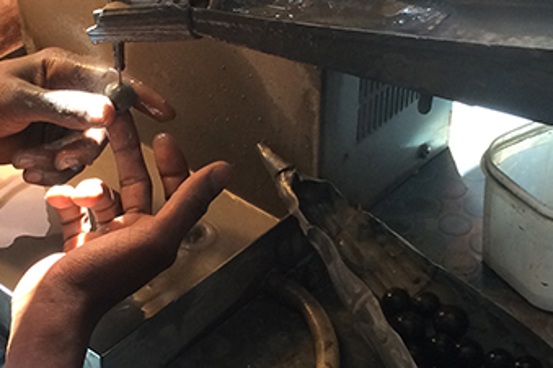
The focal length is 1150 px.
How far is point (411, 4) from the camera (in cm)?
101.1
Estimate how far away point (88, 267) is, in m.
1.124
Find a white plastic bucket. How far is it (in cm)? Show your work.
Position in the image: (544, 212)
Edge pixels: (540, 124), (544, 308)
Apparent size = sqrt((544 - 540)**2 + (308 - 124)**2) = 184 px
True size ~ 20.0 cm
Depth = focal length * true size / apparent size = 1150 * 20.0 / 184 = 125.0 cm
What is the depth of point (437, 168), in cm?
145.3
